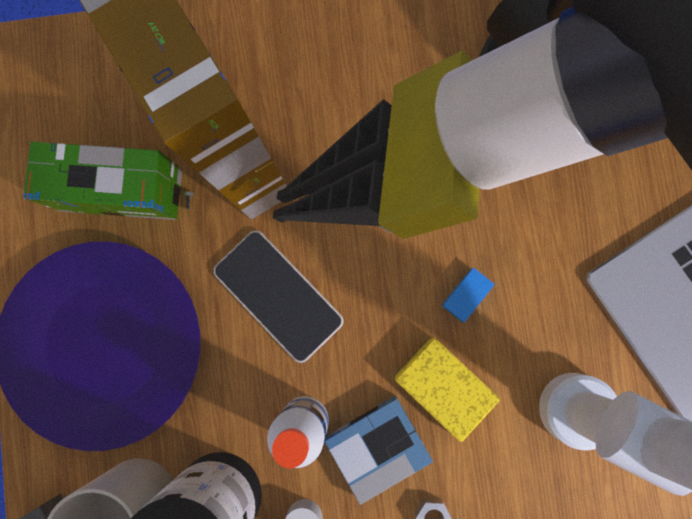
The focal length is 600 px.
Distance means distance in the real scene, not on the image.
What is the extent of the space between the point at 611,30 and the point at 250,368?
1.582ft

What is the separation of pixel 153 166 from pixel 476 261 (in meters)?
0.345

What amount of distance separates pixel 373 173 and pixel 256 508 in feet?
1.247

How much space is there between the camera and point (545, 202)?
644 millimetres

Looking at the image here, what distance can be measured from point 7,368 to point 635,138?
623 millimetres

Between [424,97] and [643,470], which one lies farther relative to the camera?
[643,470]

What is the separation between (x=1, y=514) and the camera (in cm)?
139.2

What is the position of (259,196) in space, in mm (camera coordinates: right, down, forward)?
(-85, -61, 583)

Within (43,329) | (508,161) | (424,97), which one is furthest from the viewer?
(43,329)

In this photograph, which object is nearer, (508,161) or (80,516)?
(508,161)

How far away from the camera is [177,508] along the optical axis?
1.472ft

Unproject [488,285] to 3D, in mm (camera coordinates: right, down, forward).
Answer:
(149, 27, 621)

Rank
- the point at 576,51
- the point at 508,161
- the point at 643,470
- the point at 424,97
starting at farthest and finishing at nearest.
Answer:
the point at 643,470, the point at 424,97, the point at 508,161, the point at 576,51

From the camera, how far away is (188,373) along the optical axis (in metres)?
0.619

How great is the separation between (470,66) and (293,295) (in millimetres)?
357

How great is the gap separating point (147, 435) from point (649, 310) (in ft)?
1.756

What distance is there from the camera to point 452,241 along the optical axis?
2.107 feet

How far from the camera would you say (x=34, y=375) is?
0.629 meters

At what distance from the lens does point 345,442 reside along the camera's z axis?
600mm

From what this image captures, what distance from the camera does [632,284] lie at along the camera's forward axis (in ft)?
2.040

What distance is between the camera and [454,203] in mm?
336

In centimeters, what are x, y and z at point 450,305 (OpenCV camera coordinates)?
(10.9, 4.8, 62.0)
